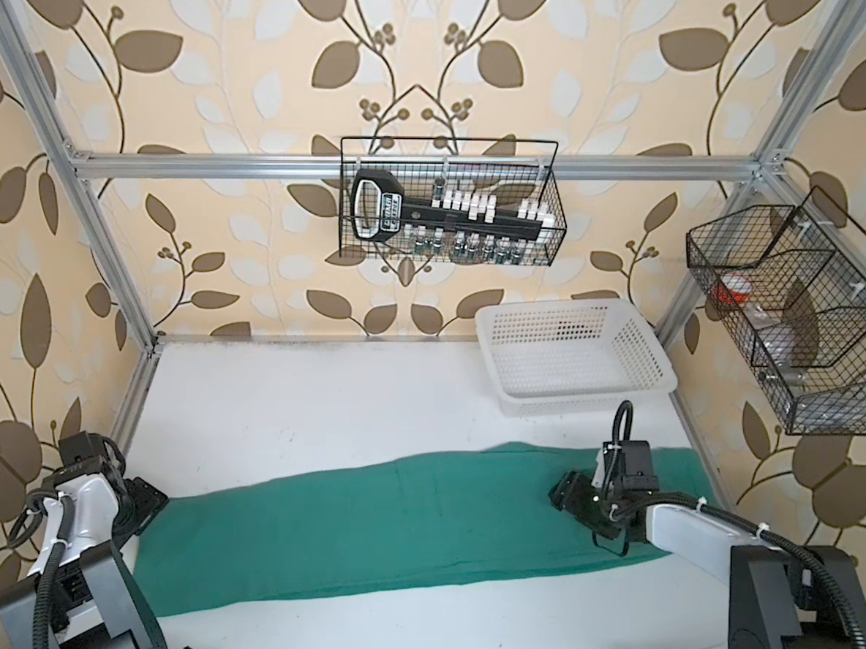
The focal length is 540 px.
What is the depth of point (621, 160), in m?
0.925
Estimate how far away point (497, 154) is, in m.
0.929
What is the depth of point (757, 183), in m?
0.927
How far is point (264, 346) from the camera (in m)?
1.222
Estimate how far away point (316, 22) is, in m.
0.785
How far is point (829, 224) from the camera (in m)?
0.806
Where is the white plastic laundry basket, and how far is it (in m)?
(542, 357), 1.195 m
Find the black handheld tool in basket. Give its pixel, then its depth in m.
(380, 207), 0.860 m
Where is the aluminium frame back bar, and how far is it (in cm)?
(89, 167), 92.8 cm
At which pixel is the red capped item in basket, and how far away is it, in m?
(731, 287), 0.890 m
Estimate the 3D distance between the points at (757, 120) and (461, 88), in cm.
49.6
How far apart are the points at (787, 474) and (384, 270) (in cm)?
80.9
